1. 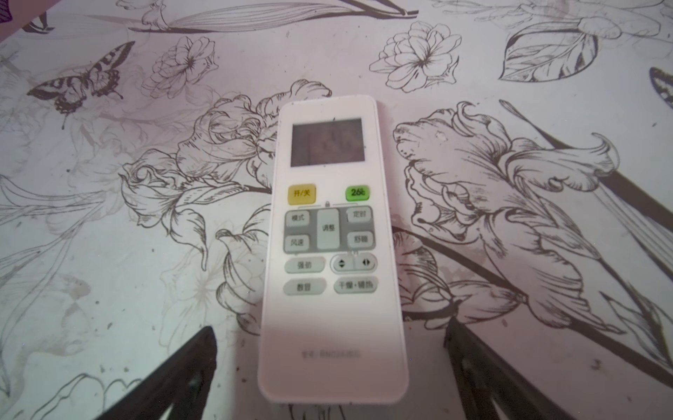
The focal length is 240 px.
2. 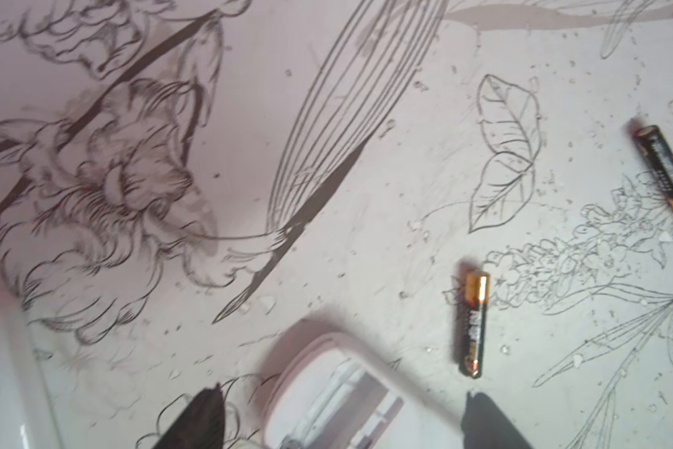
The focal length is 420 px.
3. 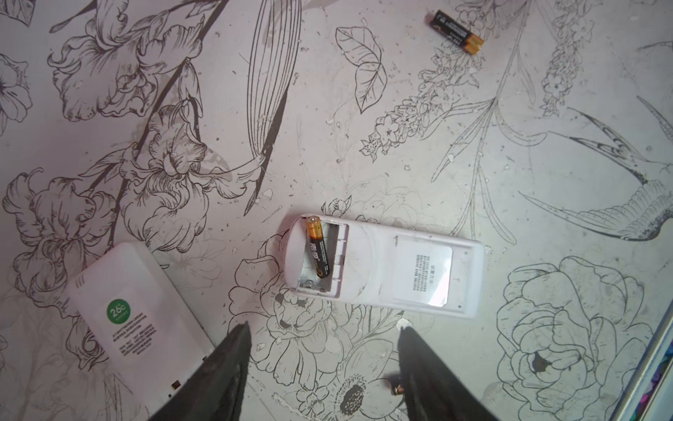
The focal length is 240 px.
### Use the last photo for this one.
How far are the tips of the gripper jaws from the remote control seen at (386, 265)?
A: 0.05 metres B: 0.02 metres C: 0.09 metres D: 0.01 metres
C

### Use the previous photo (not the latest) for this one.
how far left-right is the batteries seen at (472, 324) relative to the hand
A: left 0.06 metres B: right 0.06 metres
B

